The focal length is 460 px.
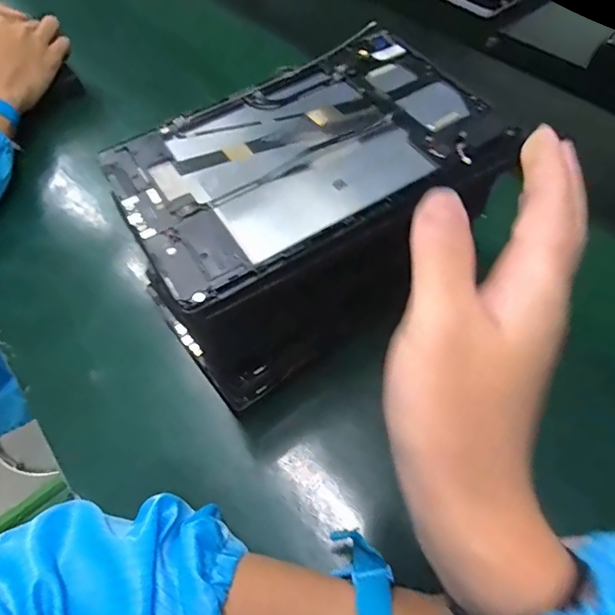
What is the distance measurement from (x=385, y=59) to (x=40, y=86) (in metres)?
0.502

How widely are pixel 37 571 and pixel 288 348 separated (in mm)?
187

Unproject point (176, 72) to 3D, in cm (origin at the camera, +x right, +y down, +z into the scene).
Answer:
(-25.7, -46.2, 89.6)

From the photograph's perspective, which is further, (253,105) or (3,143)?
(3,143)

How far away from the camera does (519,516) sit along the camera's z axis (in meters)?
0.138

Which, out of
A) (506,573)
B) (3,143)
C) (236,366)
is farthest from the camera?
(3,143)

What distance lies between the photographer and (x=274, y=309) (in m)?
0.277

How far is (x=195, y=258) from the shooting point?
0.246 metres

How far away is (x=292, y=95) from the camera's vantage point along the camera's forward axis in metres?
0.325

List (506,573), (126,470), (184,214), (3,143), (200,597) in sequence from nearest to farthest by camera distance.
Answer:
(506,573)
(200,597)
(184,214)
(126,470)
(3,143)

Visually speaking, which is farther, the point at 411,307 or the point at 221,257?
the point at 221,257

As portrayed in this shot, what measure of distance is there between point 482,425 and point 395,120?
0.228 meters

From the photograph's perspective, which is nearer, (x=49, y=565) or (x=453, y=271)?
(x=453, y=271)

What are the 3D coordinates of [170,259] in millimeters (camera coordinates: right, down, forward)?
(-74, -26, 248)

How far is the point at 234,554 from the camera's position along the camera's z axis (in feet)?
0.893

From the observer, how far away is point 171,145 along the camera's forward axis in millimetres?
305

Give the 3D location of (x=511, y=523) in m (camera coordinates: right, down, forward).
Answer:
(0.061, 0.065, 0.136)

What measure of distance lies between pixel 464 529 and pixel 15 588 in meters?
0.226

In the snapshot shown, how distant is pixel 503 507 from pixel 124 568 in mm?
198

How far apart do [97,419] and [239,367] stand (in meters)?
0.158

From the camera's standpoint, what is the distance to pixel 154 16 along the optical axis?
2.783 ft

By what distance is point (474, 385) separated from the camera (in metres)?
0.134

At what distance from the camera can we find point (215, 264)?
0.244m
